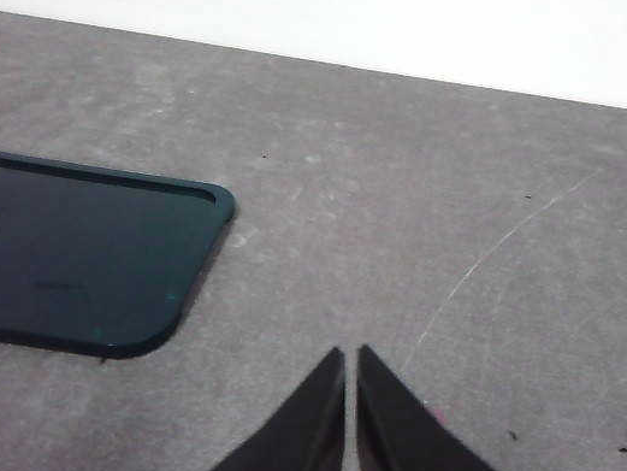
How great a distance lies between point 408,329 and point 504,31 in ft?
1.55

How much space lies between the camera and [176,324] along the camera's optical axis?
11.27 inches

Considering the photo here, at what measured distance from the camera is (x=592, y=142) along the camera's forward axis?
56.4 cm

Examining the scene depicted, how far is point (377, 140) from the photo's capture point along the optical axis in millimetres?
511

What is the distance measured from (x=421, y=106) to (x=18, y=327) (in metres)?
0.46

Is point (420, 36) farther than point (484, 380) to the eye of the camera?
Yes

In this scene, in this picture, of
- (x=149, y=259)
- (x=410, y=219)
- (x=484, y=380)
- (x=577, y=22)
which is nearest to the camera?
(x=484, y=380)

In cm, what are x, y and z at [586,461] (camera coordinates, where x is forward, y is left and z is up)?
(23.9, -12.3, -10.2)

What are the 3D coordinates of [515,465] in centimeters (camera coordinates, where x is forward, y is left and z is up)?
(23.5, -8.9, -10.1)

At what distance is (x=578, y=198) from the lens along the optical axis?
453 mm

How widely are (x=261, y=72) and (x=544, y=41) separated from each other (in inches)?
13.19

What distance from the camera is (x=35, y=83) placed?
1.742 feet

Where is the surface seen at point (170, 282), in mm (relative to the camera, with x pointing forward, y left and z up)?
(308, 79, -26)

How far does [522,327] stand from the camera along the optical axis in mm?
311

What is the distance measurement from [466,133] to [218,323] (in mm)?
364

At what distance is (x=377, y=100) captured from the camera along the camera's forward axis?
0.60 metres

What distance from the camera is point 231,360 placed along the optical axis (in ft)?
0.89

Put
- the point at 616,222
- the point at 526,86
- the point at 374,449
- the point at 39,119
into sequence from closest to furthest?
1. the point at 374,449
2. the point at 616,222
3. the point at 39,119
4. the point at 526,86

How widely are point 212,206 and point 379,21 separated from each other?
38.4 cm

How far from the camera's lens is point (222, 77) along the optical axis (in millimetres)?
604

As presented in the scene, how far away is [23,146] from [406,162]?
1.003 ft

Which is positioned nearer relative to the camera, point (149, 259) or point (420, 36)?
point (149, 259)

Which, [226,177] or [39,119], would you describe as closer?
[226,177]
